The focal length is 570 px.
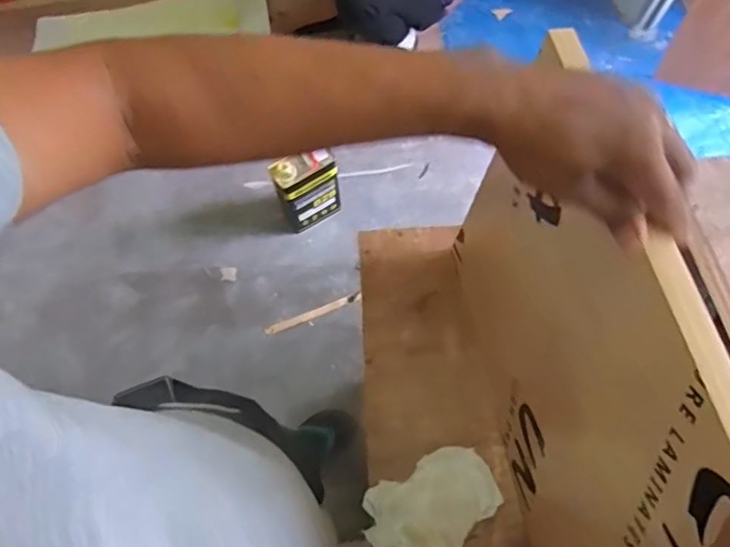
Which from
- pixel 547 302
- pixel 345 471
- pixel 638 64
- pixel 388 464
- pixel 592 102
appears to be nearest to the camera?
pixel 592 102

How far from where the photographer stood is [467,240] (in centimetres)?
73.6

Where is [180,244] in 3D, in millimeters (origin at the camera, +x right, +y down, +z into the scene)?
(-561, -88, 1722)

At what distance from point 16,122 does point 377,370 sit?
503 mm

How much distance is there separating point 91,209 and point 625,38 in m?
1.86

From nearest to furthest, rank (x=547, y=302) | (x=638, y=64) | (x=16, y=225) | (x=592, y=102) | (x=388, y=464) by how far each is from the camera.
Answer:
(x=592, y=102)
(x=388, y=464)
(x=547, y=302)
(x=16, y=225)
(x=638, y=64)

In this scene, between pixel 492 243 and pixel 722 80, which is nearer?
pixel 492 243

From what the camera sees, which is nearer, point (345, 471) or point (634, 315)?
point (634, 315)

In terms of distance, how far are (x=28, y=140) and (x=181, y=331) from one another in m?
1.29

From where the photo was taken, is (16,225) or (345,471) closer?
(345,471)

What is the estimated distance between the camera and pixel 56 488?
0.21m

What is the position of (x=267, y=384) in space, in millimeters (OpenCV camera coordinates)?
(-256, 290, 1492)

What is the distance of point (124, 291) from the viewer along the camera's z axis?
160.6cm

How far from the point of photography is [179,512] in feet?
0.88

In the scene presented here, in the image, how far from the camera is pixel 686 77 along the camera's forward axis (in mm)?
1819

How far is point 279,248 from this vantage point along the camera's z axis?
1.73 meters

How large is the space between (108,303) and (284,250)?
0.52 meters

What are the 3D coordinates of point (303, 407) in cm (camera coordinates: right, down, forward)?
(-15.8, 34.2, 145.5)

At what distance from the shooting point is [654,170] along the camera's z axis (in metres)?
0.33

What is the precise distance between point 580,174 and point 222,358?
132.1cm

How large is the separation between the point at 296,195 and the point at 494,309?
924 millimetres

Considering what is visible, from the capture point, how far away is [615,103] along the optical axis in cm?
32.2

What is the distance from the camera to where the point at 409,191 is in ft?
5.79
